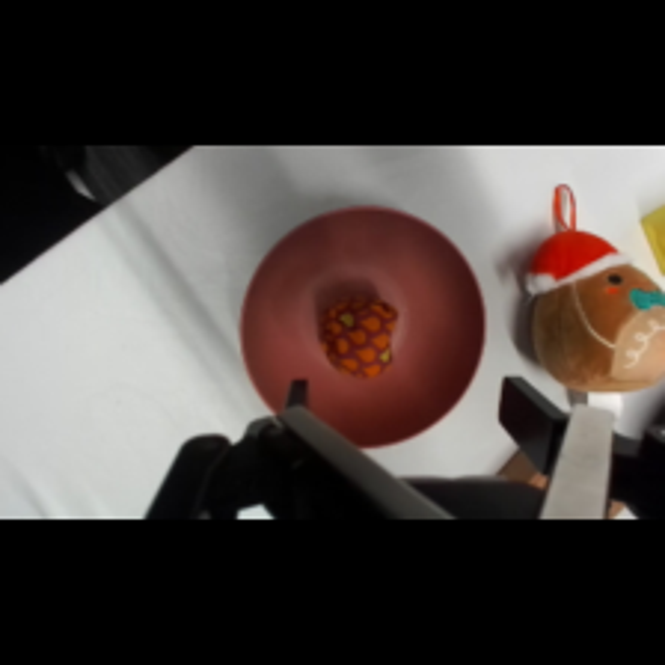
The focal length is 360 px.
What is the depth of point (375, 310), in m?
0.270
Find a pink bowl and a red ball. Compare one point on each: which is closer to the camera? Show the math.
Pink bowl: at (289, 304), depth ≈ 29.9 cm
Red ball: at (360, 336), depth ≈ 26.6 cm
Depths: 26.6 < 29.9
Answer: red ball
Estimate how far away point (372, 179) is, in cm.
28.8
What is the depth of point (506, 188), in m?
0.292
